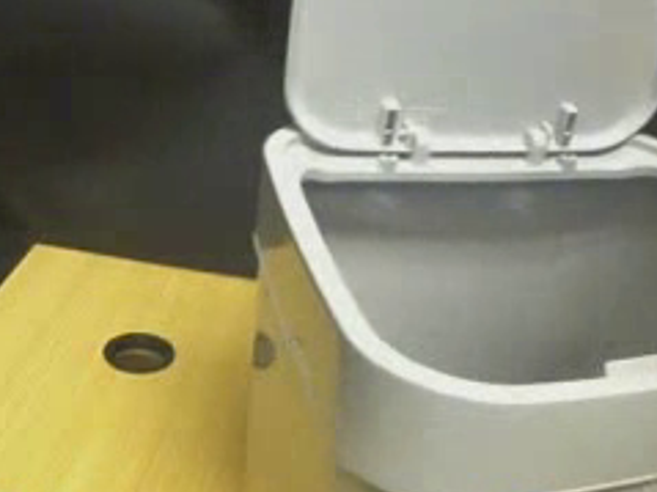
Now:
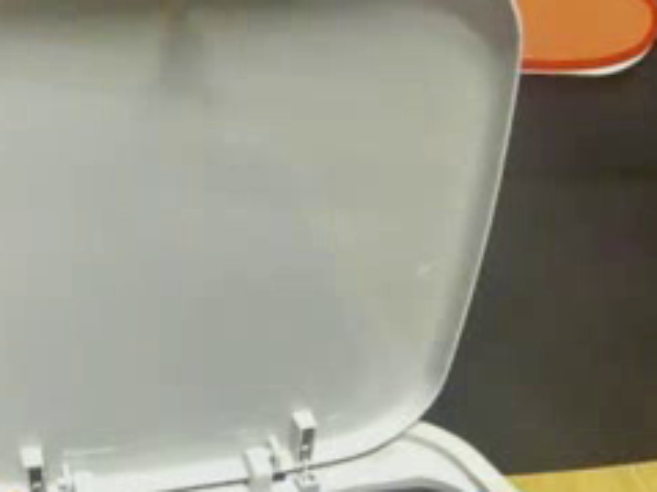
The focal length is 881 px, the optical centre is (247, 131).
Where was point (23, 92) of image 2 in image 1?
out of view
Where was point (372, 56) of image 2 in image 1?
out of view
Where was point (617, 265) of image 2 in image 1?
out of view
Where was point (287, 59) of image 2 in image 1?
out of view
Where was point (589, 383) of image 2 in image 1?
out of view
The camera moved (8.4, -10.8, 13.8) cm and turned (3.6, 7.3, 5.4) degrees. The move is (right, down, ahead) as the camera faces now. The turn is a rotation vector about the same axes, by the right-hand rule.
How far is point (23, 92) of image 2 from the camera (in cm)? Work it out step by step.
Same point in image 1: out of view, so can't triangulate
Depth by eye ≈ 21.9 cm
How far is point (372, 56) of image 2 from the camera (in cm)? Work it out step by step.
Same point in image 1: out of view, so can't triangulate
Depth by eye ≈ 24.9 cm
